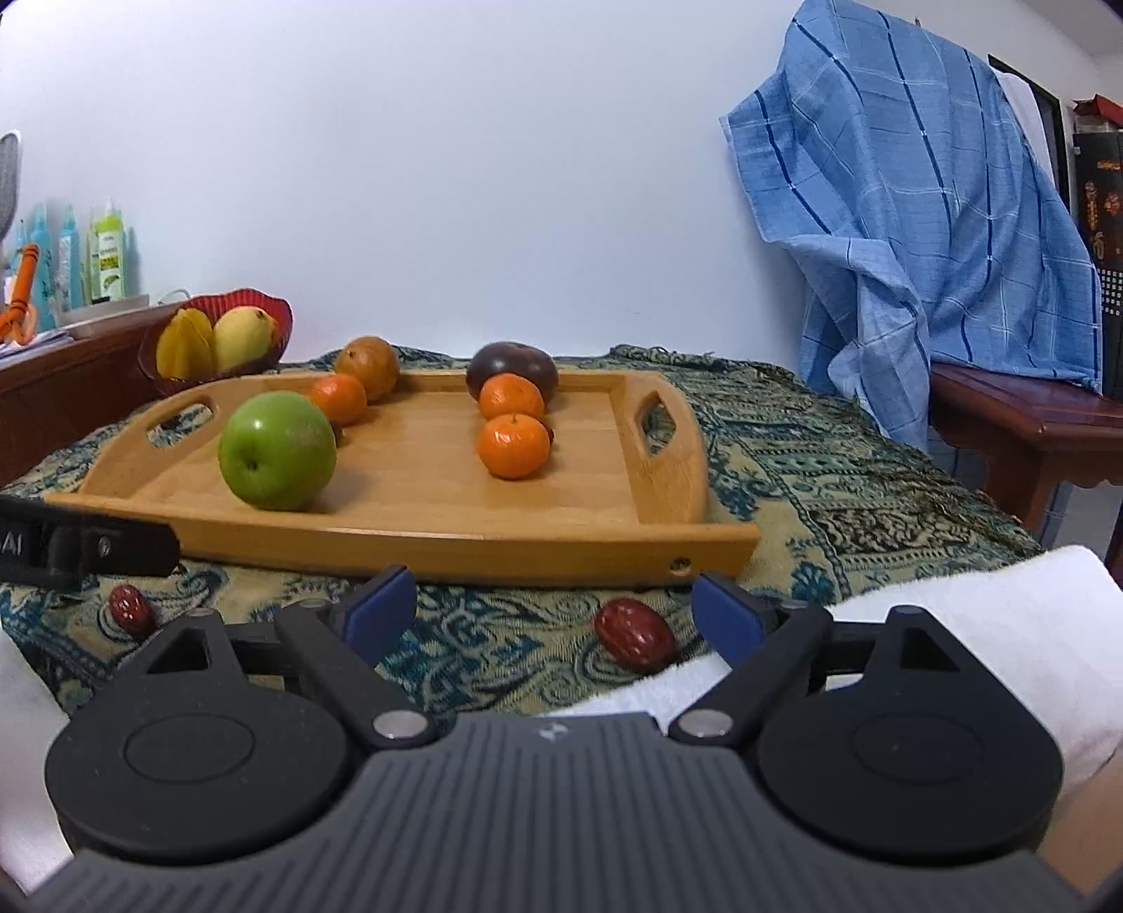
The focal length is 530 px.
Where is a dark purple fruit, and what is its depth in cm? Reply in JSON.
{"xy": [520, 359], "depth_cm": 36.2}
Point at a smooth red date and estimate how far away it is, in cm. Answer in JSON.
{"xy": [633, 632], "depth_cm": 16.7}
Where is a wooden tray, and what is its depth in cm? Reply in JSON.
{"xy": [614, 511], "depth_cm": 24.5}
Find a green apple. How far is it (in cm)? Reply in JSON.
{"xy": [278, 442], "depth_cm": 21.1}
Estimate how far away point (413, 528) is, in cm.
19.6
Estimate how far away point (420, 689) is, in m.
0.160
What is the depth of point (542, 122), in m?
0.674
